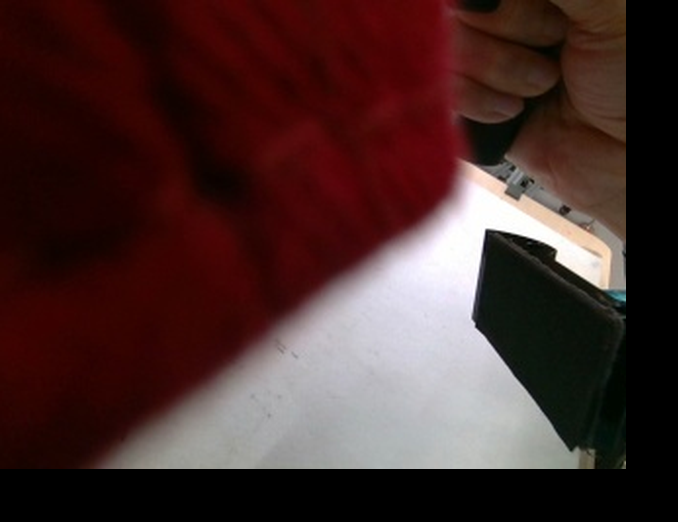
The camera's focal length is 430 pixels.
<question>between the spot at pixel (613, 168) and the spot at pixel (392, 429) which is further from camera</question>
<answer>Farther: the spot at pixel (392, 429)</answer>
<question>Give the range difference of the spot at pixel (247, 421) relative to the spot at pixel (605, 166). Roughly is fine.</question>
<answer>Depth difference is 6 centimeters.</answer>
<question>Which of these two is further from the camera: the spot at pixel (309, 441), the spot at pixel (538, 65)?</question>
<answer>I think the spot at pixel (309, 441).</answer>
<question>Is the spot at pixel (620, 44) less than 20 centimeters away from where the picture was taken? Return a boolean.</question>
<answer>True</answer>
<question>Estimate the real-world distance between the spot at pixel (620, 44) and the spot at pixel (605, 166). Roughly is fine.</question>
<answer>Just about 5 centimeters.</answer>
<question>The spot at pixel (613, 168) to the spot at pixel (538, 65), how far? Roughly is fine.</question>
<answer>Approximately 4 centimeters.</answer>
